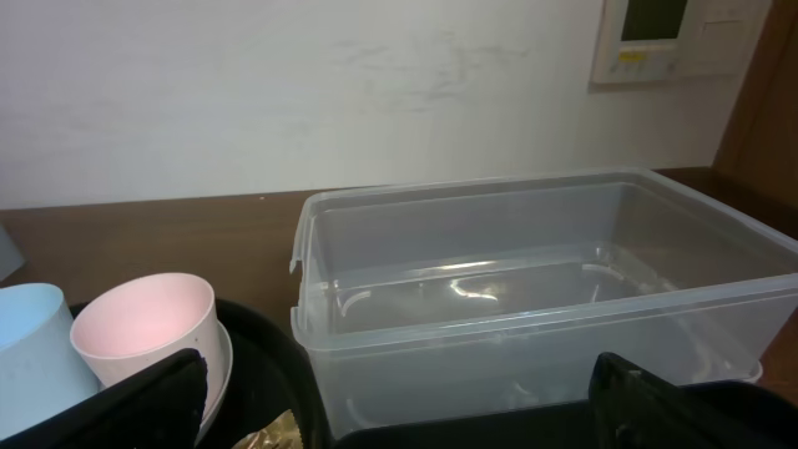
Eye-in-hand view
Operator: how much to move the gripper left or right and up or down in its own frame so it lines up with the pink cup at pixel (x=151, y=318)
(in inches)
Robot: Left: 6.4 in, then down: 3.9 in.
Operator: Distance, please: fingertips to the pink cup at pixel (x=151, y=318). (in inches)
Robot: 9.4 in.
